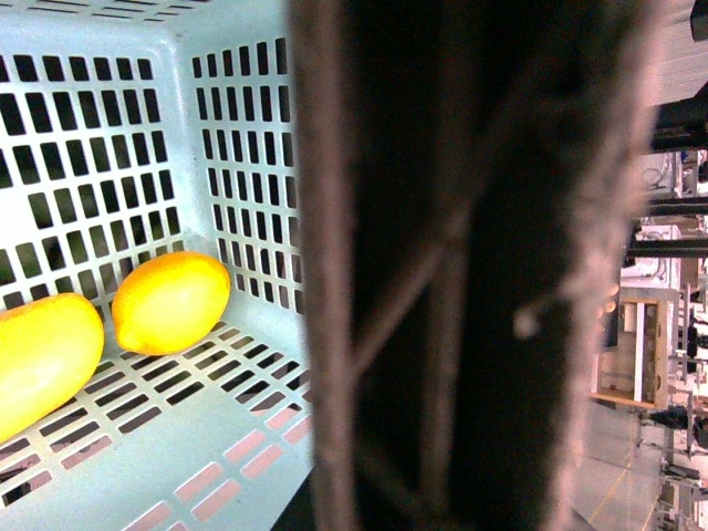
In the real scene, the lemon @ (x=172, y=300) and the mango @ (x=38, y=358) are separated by 7.8 centimeters, point to point.
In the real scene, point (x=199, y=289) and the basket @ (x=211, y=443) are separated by 10.0 centimeters, point to point.
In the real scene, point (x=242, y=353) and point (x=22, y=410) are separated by 13.4 centimeters, point to point.
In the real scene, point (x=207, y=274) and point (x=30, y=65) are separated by 15.1 centimeters, point to point.
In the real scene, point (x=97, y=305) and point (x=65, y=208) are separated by 6.9 centimeters, point to point.
